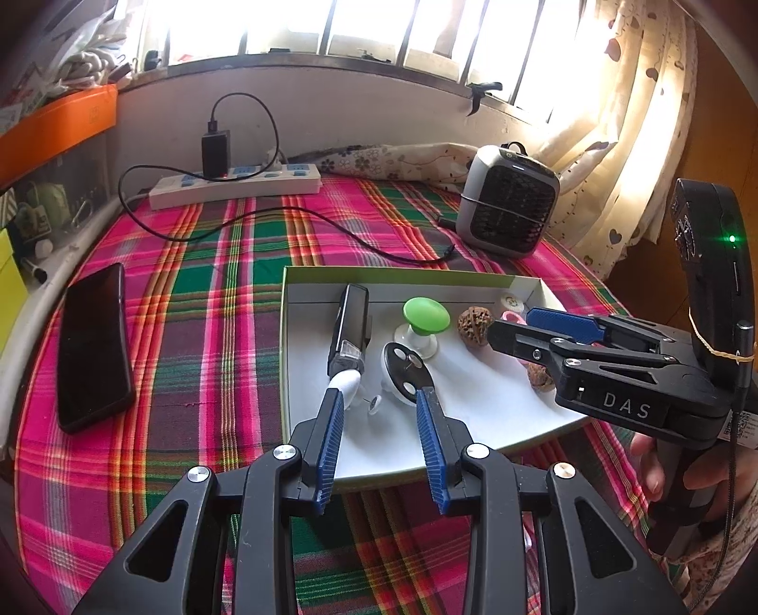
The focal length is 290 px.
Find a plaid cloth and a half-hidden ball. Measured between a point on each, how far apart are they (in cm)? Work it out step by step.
Plaid cloth: pixel (201, 304), depth ≈ 20.3 cm
Half-hidden ball: pixel (474, 321), depth ≈ 21.1 cm
Offset across the image ≈ 21.4 cm
Depth offset = 21.1 − 20.3 = 0.8 cm
Distance = √(offset across the image² + depth offset²) = √(21.4² + 0.8²) = 21.4 cm
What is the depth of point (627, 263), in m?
0.747
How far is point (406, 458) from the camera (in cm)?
15.2
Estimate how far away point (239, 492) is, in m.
0.064
